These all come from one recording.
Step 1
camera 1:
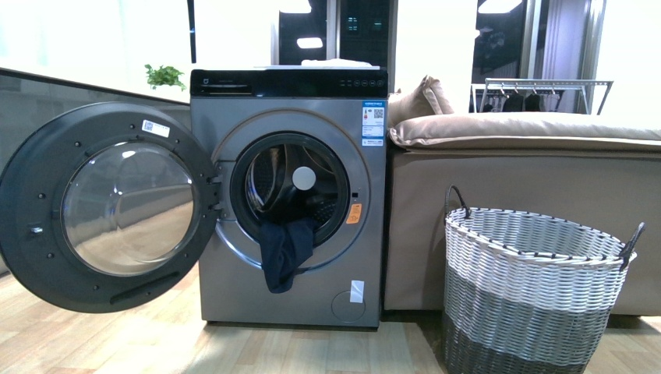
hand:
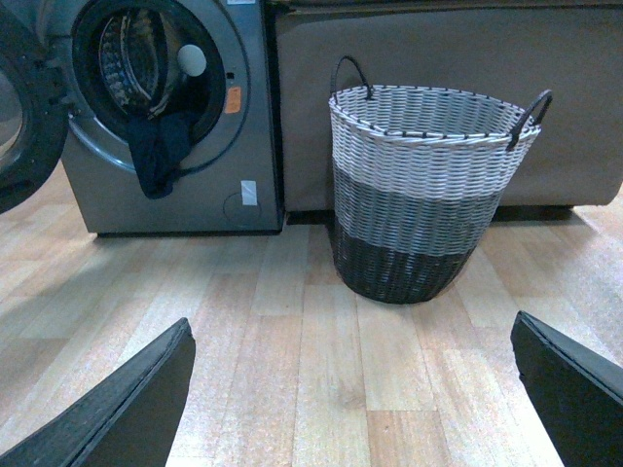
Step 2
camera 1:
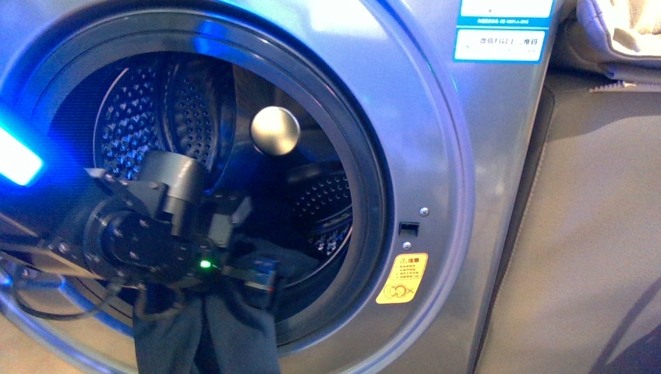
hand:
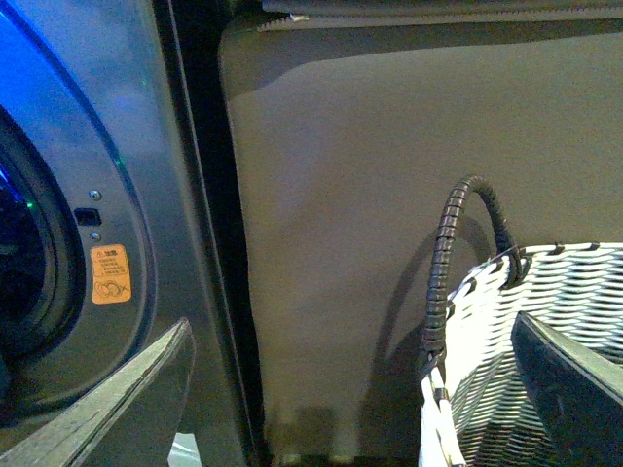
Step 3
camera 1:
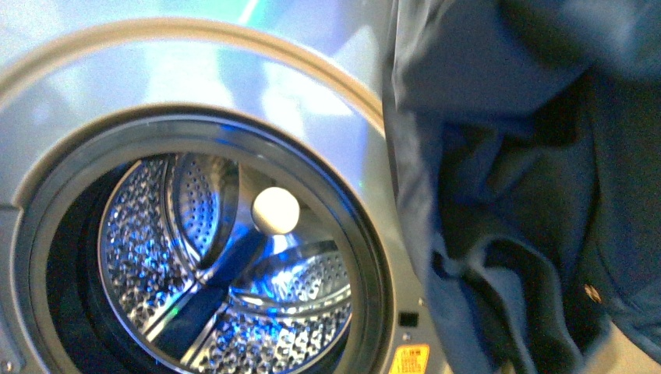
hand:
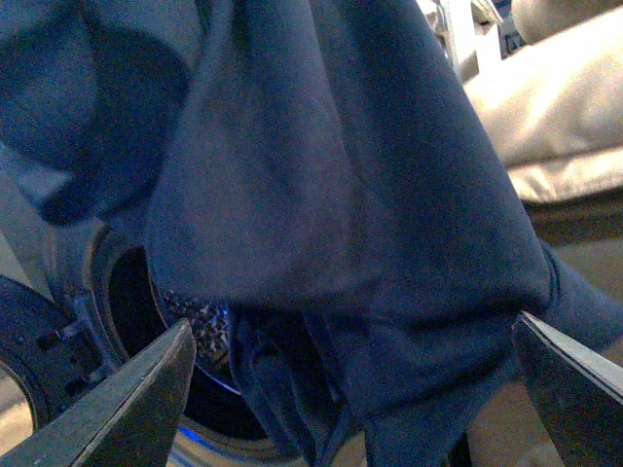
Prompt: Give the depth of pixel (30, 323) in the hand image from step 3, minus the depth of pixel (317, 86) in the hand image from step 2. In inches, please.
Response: 9.7 inches.

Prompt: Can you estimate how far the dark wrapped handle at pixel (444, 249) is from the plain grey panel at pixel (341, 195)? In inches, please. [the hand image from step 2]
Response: Approx. 4.7 inches.

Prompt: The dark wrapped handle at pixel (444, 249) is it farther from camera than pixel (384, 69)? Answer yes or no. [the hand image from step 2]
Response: No.

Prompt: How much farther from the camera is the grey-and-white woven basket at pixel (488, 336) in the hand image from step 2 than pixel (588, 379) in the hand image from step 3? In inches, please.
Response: 9.6 inches.

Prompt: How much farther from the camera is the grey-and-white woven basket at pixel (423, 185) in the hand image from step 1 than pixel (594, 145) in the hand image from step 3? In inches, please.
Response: 19.6 inches.

